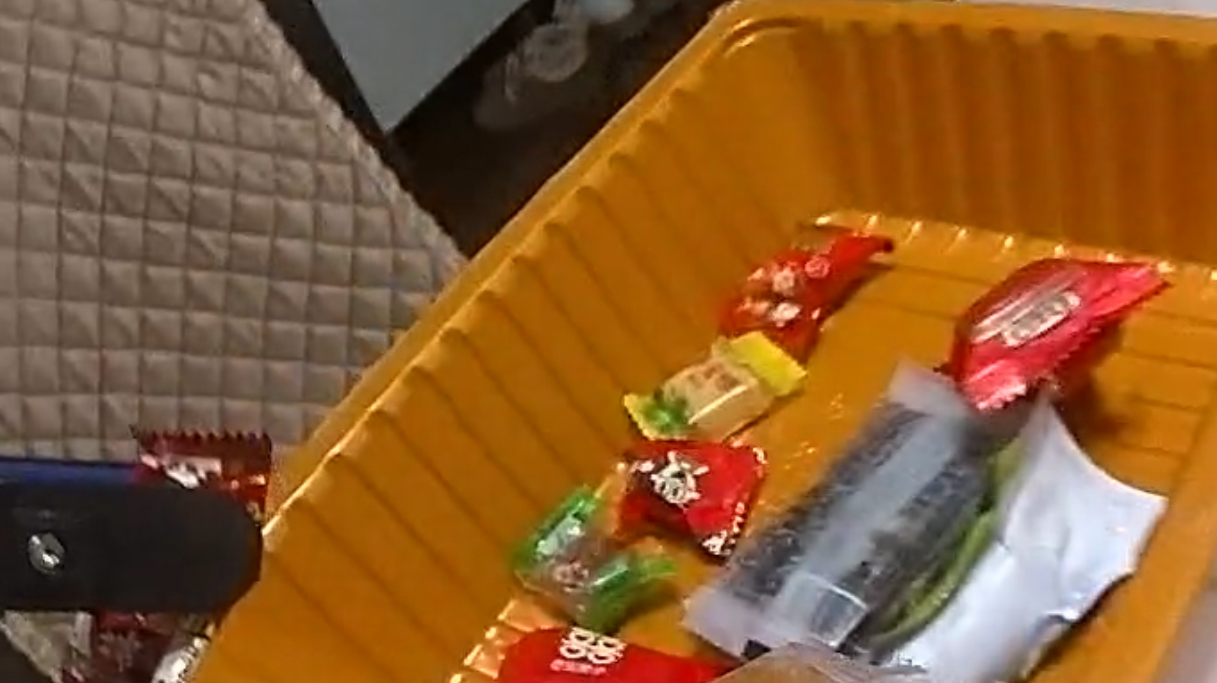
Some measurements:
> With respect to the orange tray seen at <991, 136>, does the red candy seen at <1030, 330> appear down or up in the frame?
down
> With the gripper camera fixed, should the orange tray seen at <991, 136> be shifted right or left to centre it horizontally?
left
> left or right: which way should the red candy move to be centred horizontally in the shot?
left
